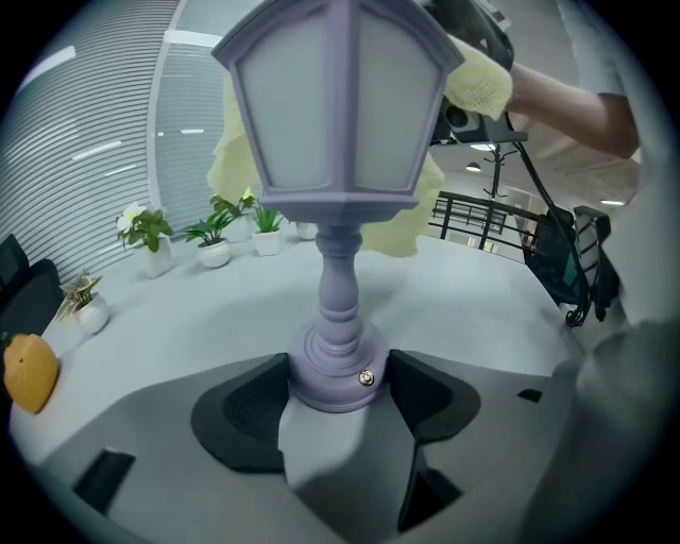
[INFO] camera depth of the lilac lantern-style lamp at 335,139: 2.8 centimetres
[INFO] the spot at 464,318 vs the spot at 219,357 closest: the spot at 219,357
